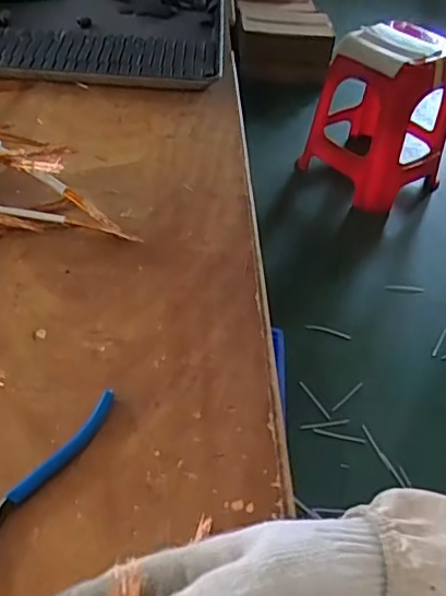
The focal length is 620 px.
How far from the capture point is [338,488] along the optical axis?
125.8cm

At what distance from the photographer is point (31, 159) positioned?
1.929 ft

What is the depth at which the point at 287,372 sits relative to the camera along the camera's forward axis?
1.373 m

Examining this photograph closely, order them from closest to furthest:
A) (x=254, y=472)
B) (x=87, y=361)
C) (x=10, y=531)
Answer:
(x=10, y=531) < (x=254, y=472) < (x=87, y=361)

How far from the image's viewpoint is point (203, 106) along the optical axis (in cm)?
79.1

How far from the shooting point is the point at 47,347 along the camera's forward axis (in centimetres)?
50.4

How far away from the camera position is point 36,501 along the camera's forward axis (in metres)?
0.414

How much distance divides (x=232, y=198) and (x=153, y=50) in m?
0.330

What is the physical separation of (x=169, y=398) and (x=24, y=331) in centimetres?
13.8

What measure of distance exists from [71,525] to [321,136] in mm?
1701

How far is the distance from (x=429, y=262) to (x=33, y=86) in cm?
132.1

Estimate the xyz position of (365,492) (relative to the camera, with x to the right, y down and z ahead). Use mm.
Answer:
(285, 388, 1268)

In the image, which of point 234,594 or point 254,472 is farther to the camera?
point 254,472

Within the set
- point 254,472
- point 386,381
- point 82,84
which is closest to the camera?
point 254,472

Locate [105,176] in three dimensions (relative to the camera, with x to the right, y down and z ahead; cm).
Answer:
(-12.9, -13.3, 66.6)

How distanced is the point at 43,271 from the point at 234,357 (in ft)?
0.648

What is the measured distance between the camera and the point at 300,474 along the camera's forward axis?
1.265 metres

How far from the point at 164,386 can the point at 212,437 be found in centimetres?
5.7

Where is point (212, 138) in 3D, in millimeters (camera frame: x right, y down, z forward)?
(-13, -193, 737)

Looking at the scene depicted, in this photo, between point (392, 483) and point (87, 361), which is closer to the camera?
point (87, 361)

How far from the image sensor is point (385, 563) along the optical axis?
0.325 m

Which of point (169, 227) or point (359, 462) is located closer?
point (169, 227)

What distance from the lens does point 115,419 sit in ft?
1.529
